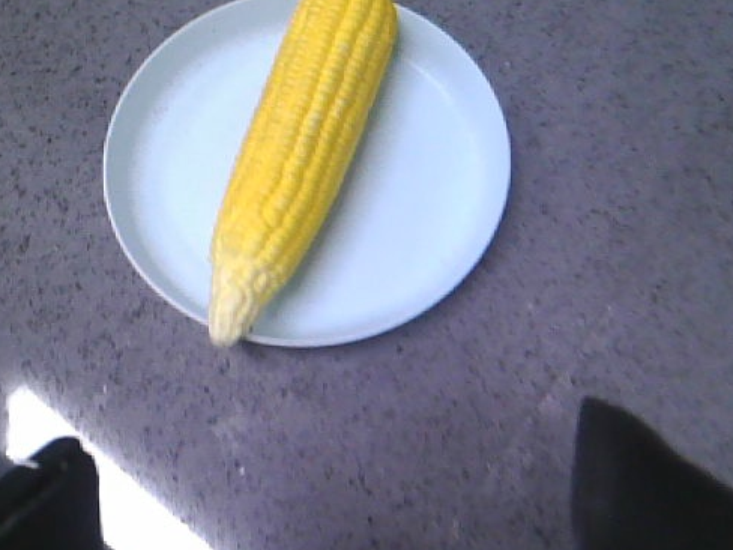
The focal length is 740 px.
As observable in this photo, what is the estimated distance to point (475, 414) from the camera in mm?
321

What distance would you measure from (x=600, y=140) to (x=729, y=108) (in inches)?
2.65

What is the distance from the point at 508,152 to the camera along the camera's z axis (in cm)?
34.1

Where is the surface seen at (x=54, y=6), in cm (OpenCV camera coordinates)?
(-16.4, -14.1, 38.5)

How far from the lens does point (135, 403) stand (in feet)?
1.04

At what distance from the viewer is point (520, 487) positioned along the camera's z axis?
311 millimetres

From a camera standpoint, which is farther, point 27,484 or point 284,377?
point 284,377

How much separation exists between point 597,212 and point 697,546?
0.941 ft

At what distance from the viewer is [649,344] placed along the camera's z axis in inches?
13.18

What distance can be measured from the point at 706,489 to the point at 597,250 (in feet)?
0.88

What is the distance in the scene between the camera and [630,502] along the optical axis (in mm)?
100

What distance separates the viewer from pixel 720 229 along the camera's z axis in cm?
35.6

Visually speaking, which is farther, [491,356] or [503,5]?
[503,5]

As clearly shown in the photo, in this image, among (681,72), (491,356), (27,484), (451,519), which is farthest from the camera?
(681,72)

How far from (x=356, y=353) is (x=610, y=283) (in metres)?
0.12

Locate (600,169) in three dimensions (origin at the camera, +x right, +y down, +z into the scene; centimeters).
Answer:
(11.2, -5.1, 36.5)

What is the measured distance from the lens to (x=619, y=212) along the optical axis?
14.05 inches

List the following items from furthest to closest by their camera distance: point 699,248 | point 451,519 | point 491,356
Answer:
point 699,248 > point 491,356 > point 451,519

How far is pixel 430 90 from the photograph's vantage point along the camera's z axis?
369 millimetres

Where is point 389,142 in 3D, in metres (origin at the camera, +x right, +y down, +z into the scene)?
(0.011, -0.065, 0.362)

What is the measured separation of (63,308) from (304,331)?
111mm

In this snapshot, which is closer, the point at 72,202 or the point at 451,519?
the point at 451,519

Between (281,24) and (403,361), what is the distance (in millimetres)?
181
